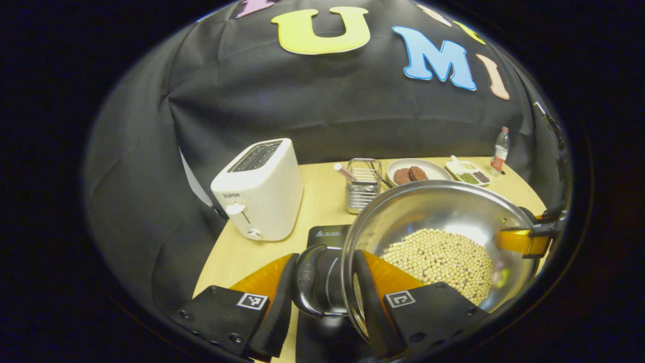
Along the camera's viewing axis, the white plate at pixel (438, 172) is 46.7 cm out.
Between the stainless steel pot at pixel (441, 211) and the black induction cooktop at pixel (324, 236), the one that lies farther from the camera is the black induction cooktop.
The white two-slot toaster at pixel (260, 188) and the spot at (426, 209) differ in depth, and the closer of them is the spot at (426, 209).
